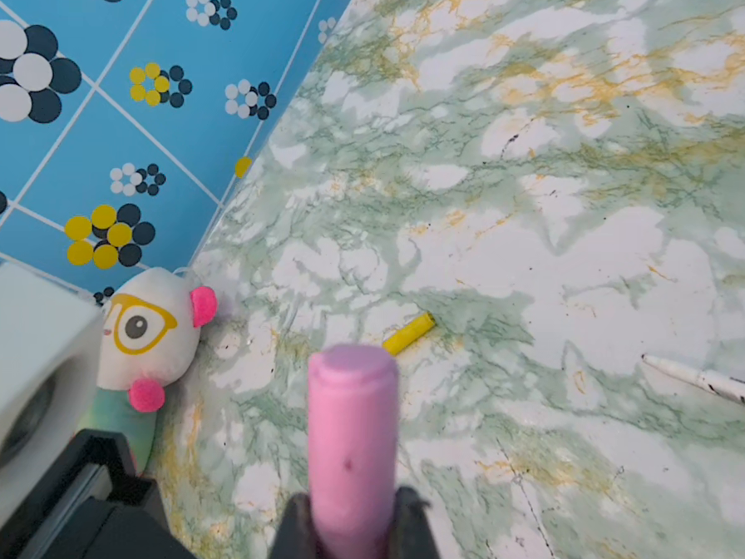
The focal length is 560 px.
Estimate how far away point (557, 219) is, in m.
0.36
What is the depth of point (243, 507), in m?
0.42
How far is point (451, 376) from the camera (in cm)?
36.1
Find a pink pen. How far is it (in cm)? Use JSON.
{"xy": [353, 379], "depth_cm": 7.7}
